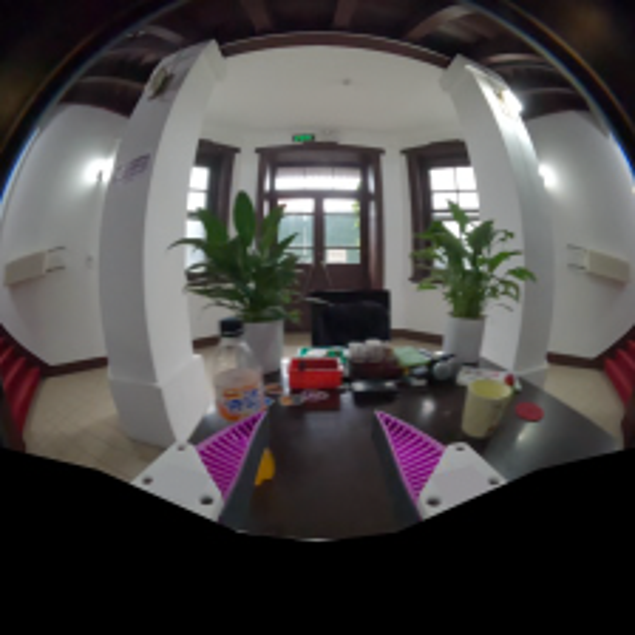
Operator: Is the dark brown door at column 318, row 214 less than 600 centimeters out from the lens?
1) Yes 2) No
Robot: 1
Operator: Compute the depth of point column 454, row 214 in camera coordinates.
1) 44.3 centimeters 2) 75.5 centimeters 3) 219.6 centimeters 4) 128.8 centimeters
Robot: 2
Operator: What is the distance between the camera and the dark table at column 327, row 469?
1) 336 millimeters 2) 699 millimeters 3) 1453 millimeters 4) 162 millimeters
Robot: 1
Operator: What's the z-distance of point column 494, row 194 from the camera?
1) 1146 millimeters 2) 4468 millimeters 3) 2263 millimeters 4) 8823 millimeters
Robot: 1
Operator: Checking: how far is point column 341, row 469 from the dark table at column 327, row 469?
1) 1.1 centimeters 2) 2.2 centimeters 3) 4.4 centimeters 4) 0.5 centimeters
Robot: 2
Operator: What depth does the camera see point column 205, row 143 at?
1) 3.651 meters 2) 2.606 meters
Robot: 2
